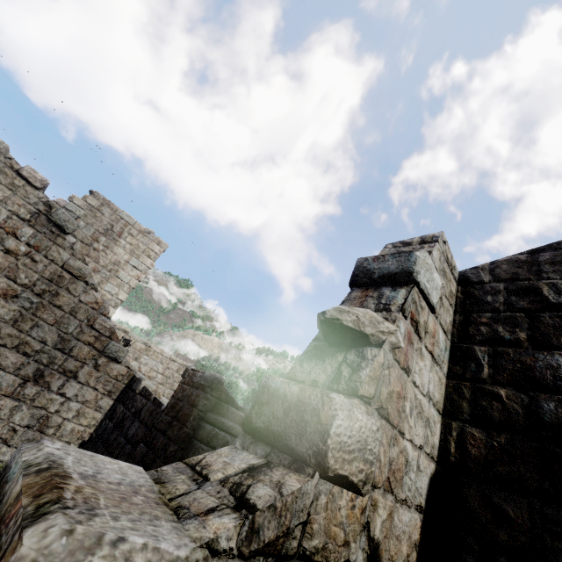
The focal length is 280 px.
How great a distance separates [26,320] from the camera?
762 cm

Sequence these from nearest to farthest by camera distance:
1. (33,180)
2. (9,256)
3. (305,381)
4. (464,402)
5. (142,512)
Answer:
1. (142,512)
2. (305,381)
3. (464,402)
4. (9,256)
5. (33,180)

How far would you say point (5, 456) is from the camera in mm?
7121

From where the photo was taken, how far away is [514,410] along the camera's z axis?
9.34ft

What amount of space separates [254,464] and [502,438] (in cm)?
259

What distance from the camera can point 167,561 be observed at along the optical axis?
38.1 inches

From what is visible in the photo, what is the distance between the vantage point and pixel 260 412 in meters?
2.11

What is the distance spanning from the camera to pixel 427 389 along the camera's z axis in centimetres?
294

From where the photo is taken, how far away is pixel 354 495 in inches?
72.9

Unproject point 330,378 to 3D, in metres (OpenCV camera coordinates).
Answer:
(0.39, 0.77, 2.22)

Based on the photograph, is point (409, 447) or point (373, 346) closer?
point (373, 346)

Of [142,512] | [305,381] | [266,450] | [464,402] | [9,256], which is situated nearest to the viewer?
[142,512]

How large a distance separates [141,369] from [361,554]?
48.7 ft

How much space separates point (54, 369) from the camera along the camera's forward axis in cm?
795

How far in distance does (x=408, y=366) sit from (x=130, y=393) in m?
8.69

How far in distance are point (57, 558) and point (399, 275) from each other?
10.1ft

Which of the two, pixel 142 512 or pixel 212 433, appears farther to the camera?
pixel 212 433

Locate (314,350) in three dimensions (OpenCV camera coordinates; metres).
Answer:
(0.32, 0.66, 2.64)

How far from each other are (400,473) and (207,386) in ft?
13.7

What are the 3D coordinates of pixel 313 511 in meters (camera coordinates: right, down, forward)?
(0.18, 1.28, 1.56)

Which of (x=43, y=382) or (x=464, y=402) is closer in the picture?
(x=464, y=402)

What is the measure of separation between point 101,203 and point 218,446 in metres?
13.3

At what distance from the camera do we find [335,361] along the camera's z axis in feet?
7.80
